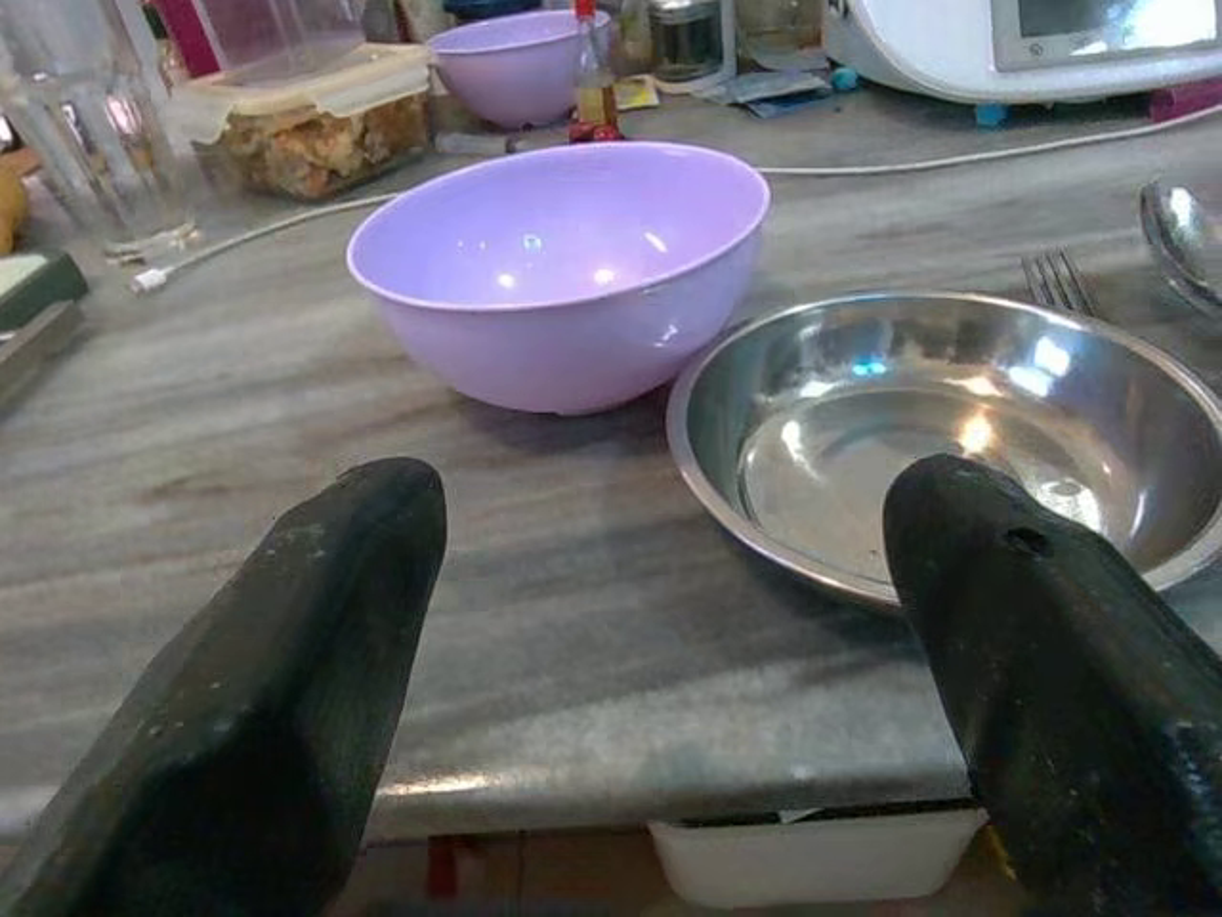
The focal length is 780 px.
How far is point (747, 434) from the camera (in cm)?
23.3
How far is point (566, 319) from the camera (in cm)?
20.6
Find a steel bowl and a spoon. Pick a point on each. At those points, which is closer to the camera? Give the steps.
Steel bowl: at (795, 421), depth ≈ 24.0 cm
Spoon: at (1180, 230), depth ≈ 26.8 cm
Compare the depths: 24.0 < 26.8
Closer to the camera: steel bowl
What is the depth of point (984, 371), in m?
0.241
